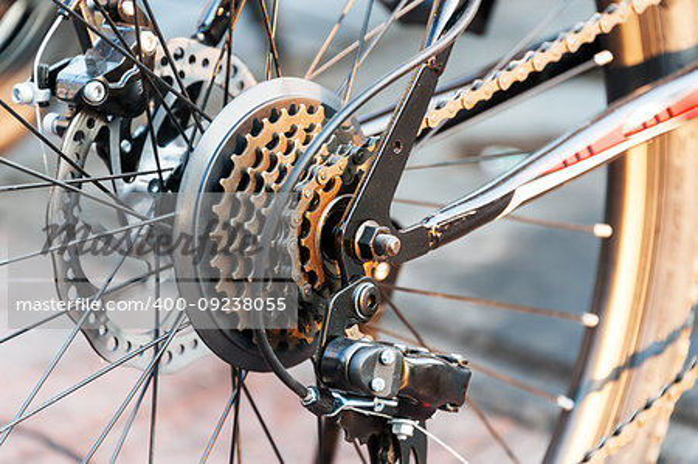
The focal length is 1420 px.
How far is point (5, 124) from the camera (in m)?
0.941
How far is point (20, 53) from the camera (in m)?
0.896
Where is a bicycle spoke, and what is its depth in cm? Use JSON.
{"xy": [543, 222], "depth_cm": 76.4}
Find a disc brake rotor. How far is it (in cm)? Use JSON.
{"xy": [135, 194], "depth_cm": 66.1}
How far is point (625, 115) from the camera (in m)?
0.675
